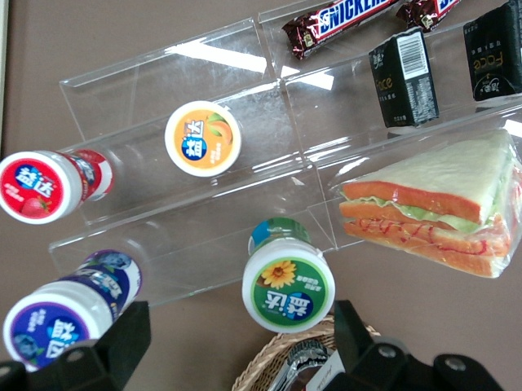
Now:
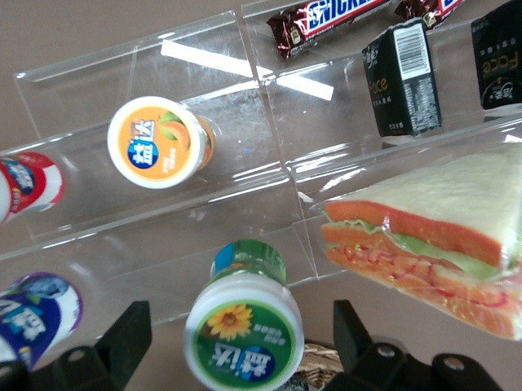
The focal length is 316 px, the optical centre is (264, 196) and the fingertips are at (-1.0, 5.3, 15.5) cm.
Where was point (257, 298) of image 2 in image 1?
[298, 255]
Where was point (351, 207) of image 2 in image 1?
[365, 186]
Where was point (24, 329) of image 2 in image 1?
[110, 290]
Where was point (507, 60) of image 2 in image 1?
[494, 59]
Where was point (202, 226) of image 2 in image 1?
[239, 208]
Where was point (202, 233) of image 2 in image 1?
[239, 214]
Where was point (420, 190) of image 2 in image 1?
[421, 170]
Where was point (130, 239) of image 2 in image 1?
[180, 220]
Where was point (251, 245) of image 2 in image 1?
[283, 221]
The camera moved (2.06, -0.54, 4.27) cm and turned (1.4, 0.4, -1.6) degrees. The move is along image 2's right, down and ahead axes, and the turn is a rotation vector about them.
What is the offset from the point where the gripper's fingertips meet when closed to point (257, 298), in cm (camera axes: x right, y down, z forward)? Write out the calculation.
In image 1: (298, 255)
Lens distortion: small
Corrected for the turn = (298, 255) rotated by (-1.4, -0.4, 1.6) degrees = (294, 264)
Disparity in x = 294 - 257 = 37 px
Pixels from centre = 294 - 264 = 30 px
Depth = (focal length * move right - pixels from centre * move ahead) / disparity = (316 * 2.06 - 30 * 4.27) / 37 = (650.96 - 128.1) / 37 = 522.86 / 37 = 14.1 cm
Right of the camera = (x - centre x) * depth / focal length = (257 - 264) * 14.1 / 316 = -0.3 cm
Down from the camera = (y - centre y) * depth / focal length = (298 - 196) * 14.1 / 316 = 4.6 cm
Offset = (right, down, depth) - fingertips = (-0.3, 4.6, 14.1) - (-1.0, 5.3, 15.5) = (0.7, -0.7, -1.4) cm
Between the fingers? yes
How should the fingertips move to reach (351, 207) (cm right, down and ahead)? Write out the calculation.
In image 1: (365, 186)
Lens distortion: small
Corrected for the turn = (365, 186) rotated by (-1.4, -0.4, 1.6) degrees = (363, 197)
Disparity in x = 363 - 351 = 12 px
Pixels from centre = 363 - 264 = 99 px
Depth = (focal length * move right - pixels from centre * move ahead) / disparity = (316 * 2.06 - 99 * 4.27) / 12 = (650.96 - 422.73) / 12 = 228.23 / 12 = 19.0 cm
Right of the camera = (x - centre x) * depth / focal length = (351 - 264) * 19.0 / 316 = 5.2 cm
Down from the camera = (y - centre y) * depth / focal length = (207 - 196) * 19.0 / 316 = 0.7 cm
Offset = (right, down, depth) - fingertips = (5.2, 0.7, 19.0) - (-1.0, 5.3, 15.5) = (6.2, -4.6, 3.5) cm
Between the fingers? no
